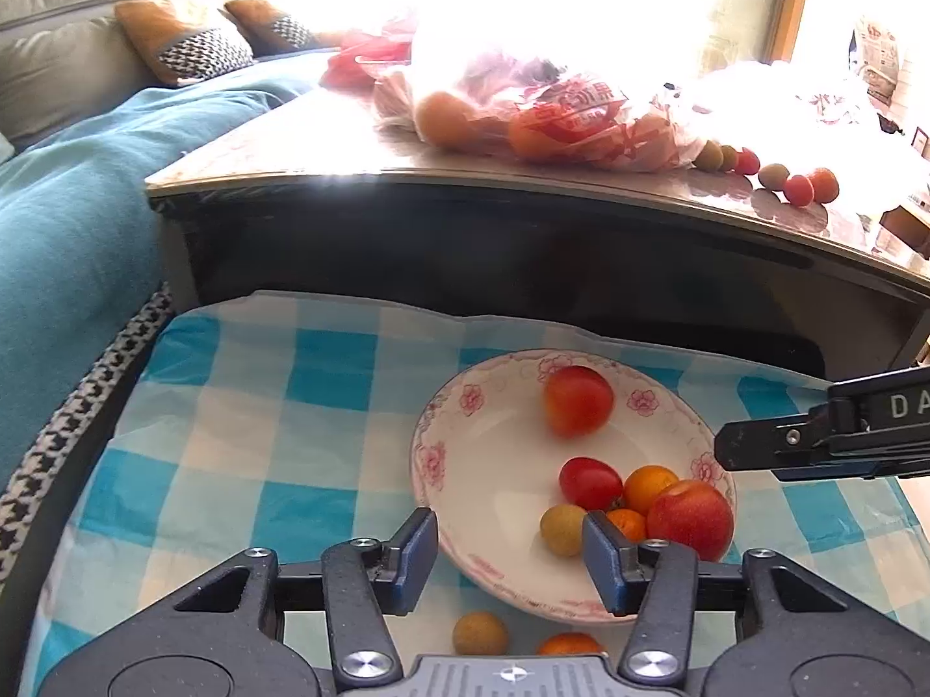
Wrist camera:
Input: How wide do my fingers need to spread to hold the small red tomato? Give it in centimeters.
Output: Around 3.5 centimeters
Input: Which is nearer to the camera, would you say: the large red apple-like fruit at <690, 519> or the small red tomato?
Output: The large red apple-like fruit
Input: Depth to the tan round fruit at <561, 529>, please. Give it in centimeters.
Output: Around 23.4 centimeters
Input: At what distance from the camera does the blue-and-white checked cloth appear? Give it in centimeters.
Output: Around 26.9 centimeters
